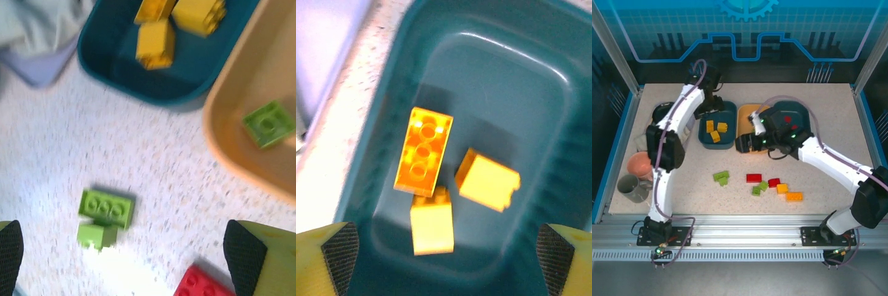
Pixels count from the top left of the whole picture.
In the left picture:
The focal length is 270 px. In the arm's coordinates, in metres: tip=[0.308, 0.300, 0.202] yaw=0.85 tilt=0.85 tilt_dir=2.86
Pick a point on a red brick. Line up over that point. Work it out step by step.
Red brick: pixel (203, 283)
Where the gripper would land: (210, 220)
Error right in the picture ≈ -0.008 m
Error up in the picture ≈ -0.053 m
Picture right, in the arm's axes = (cos(yaw), sin(yaw)) = (cos(0.85), sin(0.85)) = (0.660, 0.751)
Picture up, in the arm's axes = (-sin(yaw), cos(yaw)) = (-0.751, 0.660)
Move = error right × picture right + error up × picture up = -0.008 × (0.660, 0.751) + (-0.053) × (-0.751, 0.660) = (0.035, -0.041) m
Goal = tip + move = (0.308, 0.300) + (0.035, -0.041) = (0.343, 0.259) m
Distance to move = √(0.035² + (-0.041)²) = 0.054 m
Lined up before the move (within 0.02 m)? 0.054 ≥ 0.02, so no
